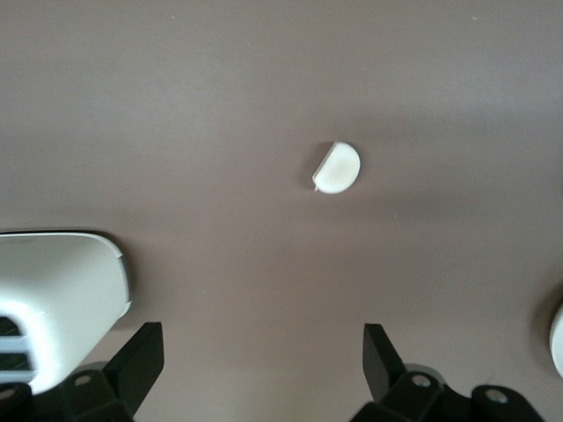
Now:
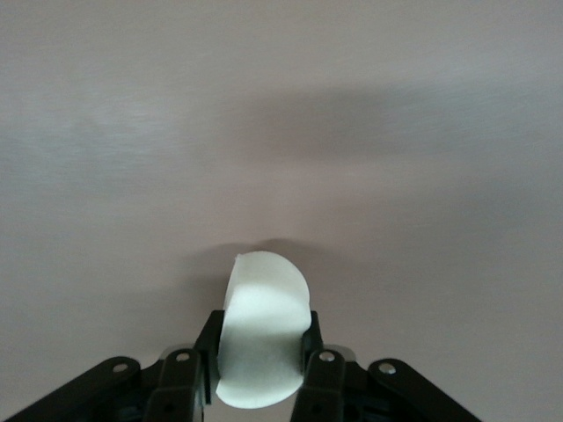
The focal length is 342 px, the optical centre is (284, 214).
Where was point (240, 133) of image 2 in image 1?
[373, 99]
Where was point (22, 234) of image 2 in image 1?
[282, 135]
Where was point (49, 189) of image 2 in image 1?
[297, 118]
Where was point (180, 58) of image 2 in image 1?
[354, 70]
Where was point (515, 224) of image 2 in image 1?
[481, 144]
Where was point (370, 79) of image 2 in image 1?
[425, 81]
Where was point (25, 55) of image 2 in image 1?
[299, 67]
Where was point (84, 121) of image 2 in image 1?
[315, 92]
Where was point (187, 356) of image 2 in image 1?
on the gripper
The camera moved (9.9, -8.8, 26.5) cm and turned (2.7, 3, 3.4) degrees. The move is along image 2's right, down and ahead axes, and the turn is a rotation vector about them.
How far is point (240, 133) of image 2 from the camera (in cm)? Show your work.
Same point in image 1: (373, 99)
Lens distortion: small
Corrected for the turn = (373, 99) rotated by (-2.7, -3, -3.4) degrees = (347, 113)
Parallax in x = 347 - 240 = 107 px
Pixels from centre = 347 - 284 = 63 px
Depth = (focal length * move right - pixels from centre * move ahead) / parallax = (342 * 9.9 - 63 * 26.5) / 107 = (3385.8 - 1669.5) / 107 = 1716.3 / 107 = 16.0 cm
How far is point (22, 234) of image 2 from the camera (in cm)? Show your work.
Same point in image 1: (282, 135)
Lens distortion: small
Corrected for the turn = (282, 135) rotated by (-2.7, -3, -3.4) degrees = (260, 152)
Parallax in x = 260 - 22 = 238 px
Pixels from centre = 260 - 284 = -24 px
Depth = (focal length * move right - pixels from centre * move ahead) / parallax = (342 * 9.9 - (-24) * 26.5) / 238 = (3385.8 - (-636)) / 238 = 4021.8 / 238 = 16.9 cm
